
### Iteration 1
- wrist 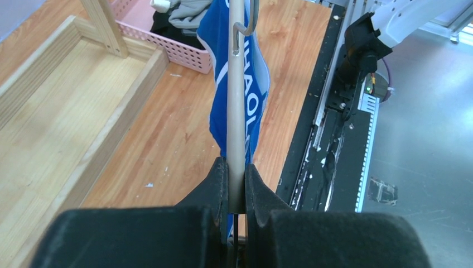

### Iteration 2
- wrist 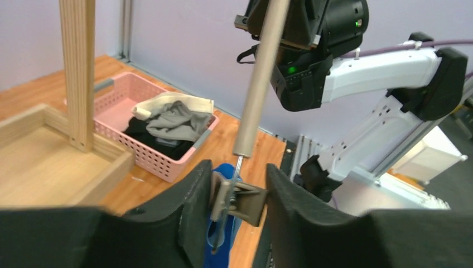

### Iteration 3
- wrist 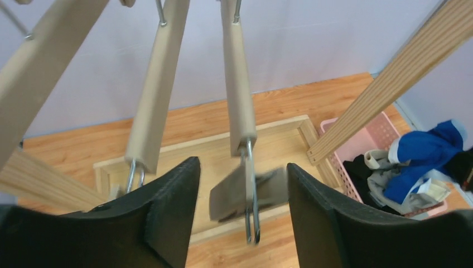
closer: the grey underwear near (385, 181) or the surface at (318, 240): The surface at (318, 240)
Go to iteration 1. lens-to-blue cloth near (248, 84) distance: 15.6 cm
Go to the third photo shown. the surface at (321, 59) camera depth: 73.4 cm
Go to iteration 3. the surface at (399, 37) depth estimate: 76.6 cm
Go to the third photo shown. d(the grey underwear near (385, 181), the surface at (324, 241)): 59.3 cm
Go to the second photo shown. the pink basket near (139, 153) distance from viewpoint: 51.5 cm
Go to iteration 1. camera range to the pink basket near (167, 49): 51.8 cm
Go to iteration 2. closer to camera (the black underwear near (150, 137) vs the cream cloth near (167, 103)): The black underwear
